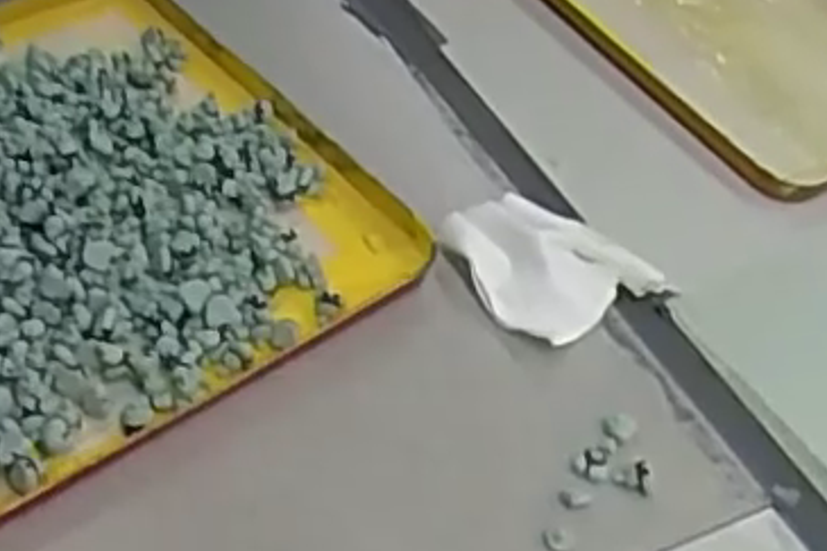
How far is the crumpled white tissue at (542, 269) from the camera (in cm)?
56.8
